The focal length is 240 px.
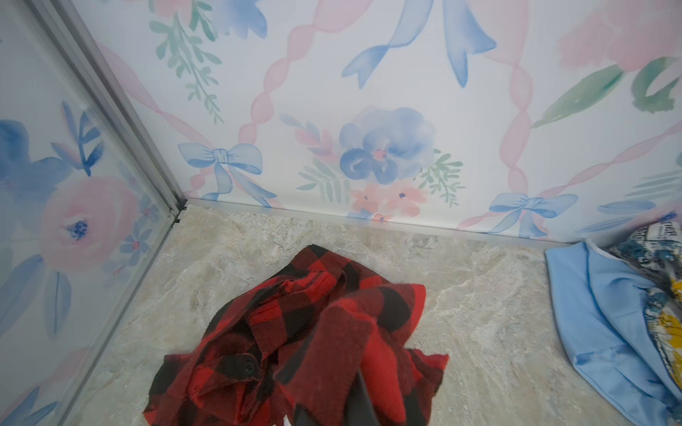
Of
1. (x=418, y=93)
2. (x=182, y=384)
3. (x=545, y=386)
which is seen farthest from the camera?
(x=545, y=386)

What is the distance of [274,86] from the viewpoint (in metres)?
0.319

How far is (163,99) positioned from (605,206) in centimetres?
75.6

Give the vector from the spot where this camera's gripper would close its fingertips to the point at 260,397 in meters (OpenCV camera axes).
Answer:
(-0.085, 0.141, 0.177)

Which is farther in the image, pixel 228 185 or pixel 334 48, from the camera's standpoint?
pixel 228 185

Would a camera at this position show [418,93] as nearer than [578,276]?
Yes

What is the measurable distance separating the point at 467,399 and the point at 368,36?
451mm

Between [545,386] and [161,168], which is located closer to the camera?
[545,386]

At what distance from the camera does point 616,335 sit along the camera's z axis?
38.0 centimetres

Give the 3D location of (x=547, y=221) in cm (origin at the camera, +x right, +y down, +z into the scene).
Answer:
(42.0, 0.8, 47.1)

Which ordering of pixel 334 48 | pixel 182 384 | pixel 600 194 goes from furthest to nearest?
1. pixel 600 194
2. pixel 334 48
3. pixel 182 384

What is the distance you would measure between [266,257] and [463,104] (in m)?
0.371

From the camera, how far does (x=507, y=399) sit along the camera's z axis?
0.327m

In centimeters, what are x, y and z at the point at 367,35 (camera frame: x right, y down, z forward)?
(3.5, -19.3, 27.0)

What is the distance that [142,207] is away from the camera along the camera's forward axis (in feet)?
1.414

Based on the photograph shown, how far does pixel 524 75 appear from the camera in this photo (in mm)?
290

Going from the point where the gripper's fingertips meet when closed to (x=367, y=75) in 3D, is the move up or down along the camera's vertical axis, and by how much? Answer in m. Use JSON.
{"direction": "up", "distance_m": 0.219}

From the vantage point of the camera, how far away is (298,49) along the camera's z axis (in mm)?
286

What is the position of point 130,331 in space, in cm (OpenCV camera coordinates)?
(-28.8, 15.0, 33.4)

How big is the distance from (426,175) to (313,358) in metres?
0.390

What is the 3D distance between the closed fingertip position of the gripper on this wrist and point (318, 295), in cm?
27.1

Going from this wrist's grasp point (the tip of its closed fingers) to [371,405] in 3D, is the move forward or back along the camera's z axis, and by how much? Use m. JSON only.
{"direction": "back", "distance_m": 0.031}

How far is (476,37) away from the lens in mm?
265

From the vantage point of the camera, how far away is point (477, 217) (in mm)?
479

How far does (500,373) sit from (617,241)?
1.358ft

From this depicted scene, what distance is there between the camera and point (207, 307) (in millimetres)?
361

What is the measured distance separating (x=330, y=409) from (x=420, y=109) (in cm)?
34.6
